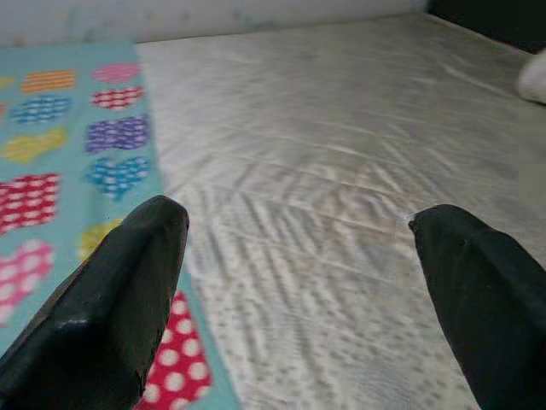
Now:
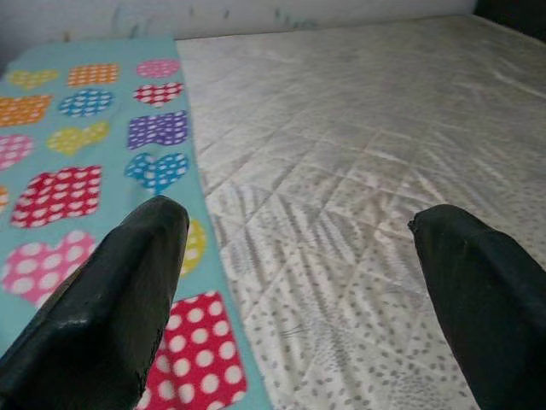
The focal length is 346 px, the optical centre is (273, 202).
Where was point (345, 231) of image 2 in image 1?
[306, 224]
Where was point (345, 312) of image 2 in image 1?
[307, 301]
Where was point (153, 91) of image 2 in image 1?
[111, 96]
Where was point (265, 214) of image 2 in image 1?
[228, 212]
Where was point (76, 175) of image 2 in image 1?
[31, 183]
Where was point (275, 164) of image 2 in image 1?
[237, 163]
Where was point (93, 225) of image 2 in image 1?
[50, 233]
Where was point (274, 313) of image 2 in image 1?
[237, 308]
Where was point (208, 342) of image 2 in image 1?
[172, 340]
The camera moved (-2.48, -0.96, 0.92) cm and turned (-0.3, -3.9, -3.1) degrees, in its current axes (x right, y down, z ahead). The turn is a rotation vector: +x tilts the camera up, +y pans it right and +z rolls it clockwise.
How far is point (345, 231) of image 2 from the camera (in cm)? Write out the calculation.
Same point in image 1: (306, 224)
Lens distortion: small
With the camera's turn undone = (306, 224) rotated by (0.3, 3.9, 3.1) degrees = (329, 225)
Shift in x = 329 - 345 = -16 px
Pixels from centre = 329 - 273 = 56 px
Depth = (focal length × move right - pixels from centre × move ahead) / shift = (346 × (-2.48) - 56 × 0.92) / (-16) = (-858.08 - 51.52) / (-16) = -909.6 / (-16) = 56.9 cm
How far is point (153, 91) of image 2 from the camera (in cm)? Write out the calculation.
Same point in image 1: (111, 96)
Lens distortion: small
With the camera's turn undone = (111, 96) rotated by (0.3, 3.9, 3.1) degrees = (144, 89)
Shift in x = 144 - 153 = -9 px, too small to triangulate
Depth by eye ≈ 91.3 cm
